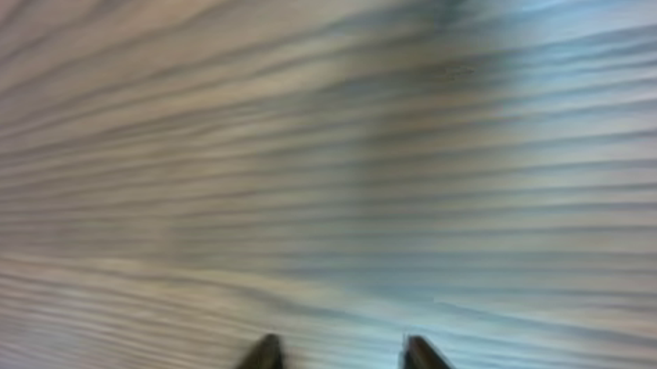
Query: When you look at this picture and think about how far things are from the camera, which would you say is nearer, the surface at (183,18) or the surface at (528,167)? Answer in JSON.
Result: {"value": "surface at (528,167)"}
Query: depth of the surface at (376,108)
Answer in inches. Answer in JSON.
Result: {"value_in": 6.3}
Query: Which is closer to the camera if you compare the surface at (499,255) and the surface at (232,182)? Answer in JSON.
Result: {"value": "surface at (499,255)"}
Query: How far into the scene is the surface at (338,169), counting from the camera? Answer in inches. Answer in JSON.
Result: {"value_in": 6.6}
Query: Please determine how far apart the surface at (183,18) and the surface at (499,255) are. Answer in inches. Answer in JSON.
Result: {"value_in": 5.8}
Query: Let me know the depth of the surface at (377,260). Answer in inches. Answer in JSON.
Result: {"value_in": 6.7}
